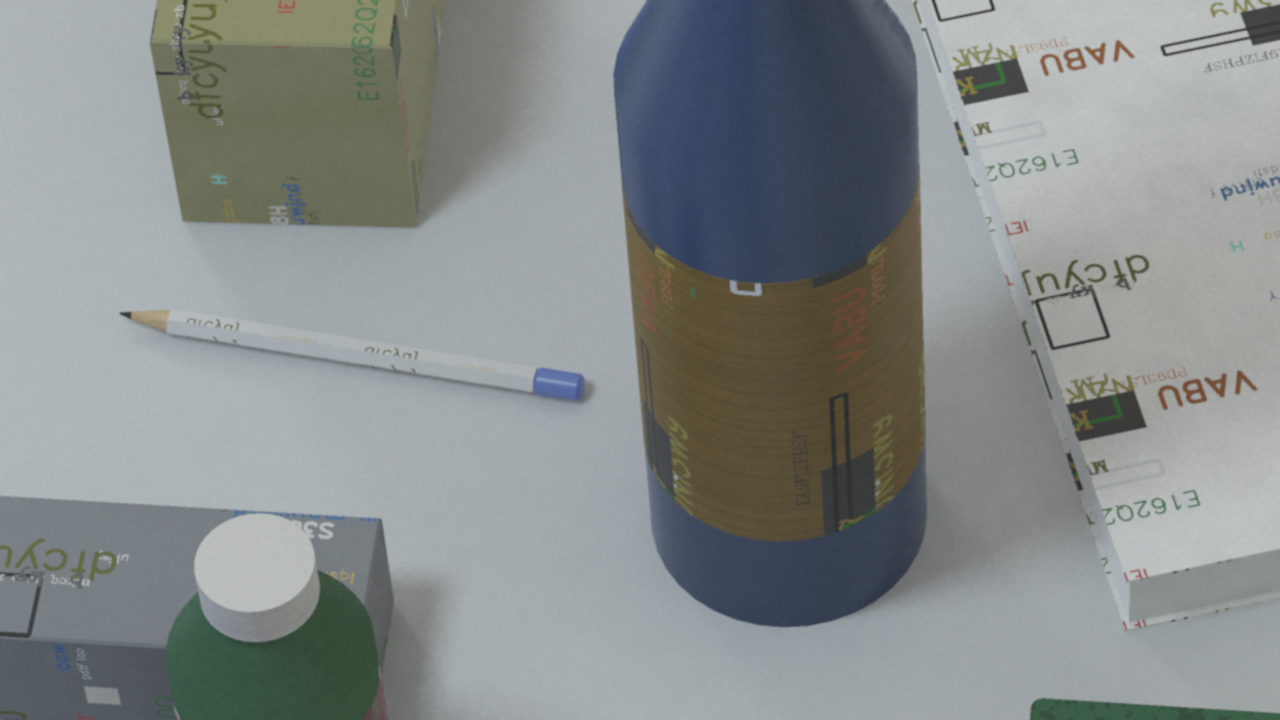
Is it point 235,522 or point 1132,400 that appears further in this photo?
point 1132,400

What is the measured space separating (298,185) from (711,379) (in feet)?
0.674

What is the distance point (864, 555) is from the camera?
1.535 metres

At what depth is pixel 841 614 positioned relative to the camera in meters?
1.551

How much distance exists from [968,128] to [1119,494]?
0.145 metres

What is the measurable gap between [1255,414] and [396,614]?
240 mm

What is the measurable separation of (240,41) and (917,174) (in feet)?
0.754

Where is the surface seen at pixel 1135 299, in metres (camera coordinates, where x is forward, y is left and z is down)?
(1.584, -0.137, -0.017)

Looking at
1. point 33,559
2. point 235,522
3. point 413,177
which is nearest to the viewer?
point 235,522

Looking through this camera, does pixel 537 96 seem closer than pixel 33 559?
No

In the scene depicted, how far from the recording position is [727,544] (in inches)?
60.09

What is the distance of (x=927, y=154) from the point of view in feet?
5.413

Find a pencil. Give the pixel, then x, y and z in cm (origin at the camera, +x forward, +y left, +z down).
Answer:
[365,352], at (160.7, 7.7, -0.2)

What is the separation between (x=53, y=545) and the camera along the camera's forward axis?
153.1 centimetres

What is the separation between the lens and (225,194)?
163.7cm

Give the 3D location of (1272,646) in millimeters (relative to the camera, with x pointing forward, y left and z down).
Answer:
(1539, -170, 77)

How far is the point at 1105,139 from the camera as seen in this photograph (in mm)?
1619

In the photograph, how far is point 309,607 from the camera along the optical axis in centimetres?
142.3
